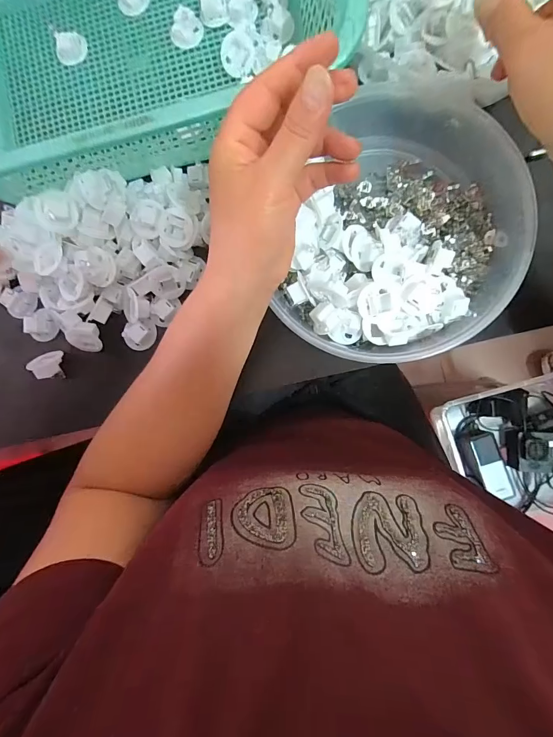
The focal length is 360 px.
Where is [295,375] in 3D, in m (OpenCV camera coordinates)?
(0.023, 0.009, 0.437)

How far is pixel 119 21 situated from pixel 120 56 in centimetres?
3.5

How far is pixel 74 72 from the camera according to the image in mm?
367

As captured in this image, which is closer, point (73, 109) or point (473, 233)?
point (473, 233)

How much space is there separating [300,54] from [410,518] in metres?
0.28

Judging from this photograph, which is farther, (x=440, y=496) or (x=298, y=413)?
(x=298, y=413)

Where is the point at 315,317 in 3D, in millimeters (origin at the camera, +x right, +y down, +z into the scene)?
(33, -43, 301)

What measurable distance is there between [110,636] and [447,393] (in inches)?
42.14

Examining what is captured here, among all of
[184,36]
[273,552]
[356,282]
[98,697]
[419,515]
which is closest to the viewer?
[98,697]

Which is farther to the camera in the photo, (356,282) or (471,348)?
(471,348)

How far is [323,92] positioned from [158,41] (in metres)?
0.30

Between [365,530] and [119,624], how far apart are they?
5.63 inches

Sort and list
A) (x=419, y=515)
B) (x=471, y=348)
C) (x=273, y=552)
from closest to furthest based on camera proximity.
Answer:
(x=273, y=552) < (x=419, y=515) < (x=471, y=348)

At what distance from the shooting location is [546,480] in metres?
0.69

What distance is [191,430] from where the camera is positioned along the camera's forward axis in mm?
298

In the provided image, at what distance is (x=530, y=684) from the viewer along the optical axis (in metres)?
0.15

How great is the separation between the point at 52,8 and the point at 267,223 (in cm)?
39.6

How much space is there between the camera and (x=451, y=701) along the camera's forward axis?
0.486ft

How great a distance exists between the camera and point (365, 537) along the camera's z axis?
21.9 cm

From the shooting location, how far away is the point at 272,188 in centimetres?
20.5

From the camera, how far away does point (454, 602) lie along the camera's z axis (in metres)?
0.18

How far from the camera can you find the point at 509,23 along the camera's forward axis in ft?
0.74

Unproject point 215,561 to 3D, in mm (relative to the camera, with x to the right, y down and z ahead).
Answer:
(-34, 108, 199)
